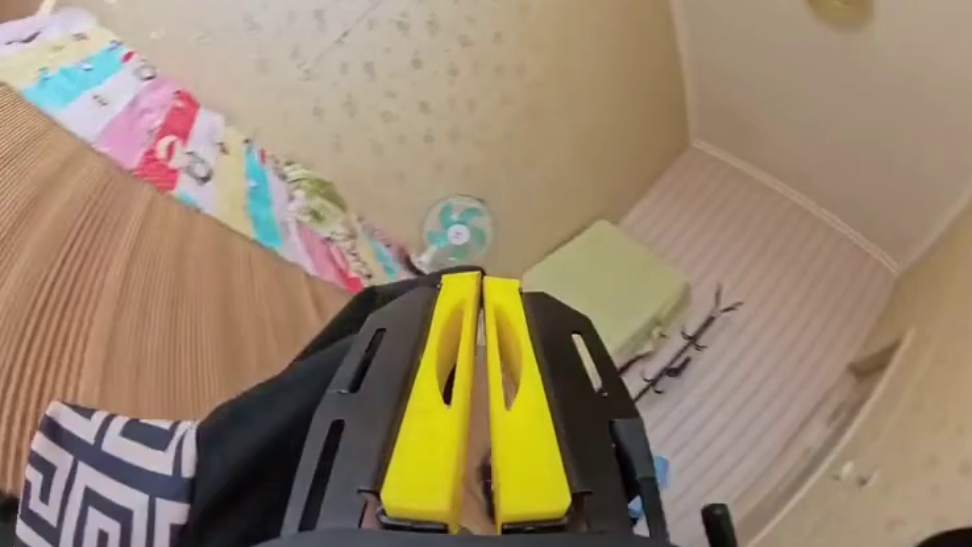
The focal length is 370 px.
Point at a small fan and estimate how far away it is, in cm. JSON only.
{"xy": [456, 230], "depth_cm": 184.1}
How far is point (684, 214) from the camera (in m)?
2.892
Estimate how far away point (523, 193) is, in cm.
230.6
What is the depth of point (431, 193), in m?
1.940
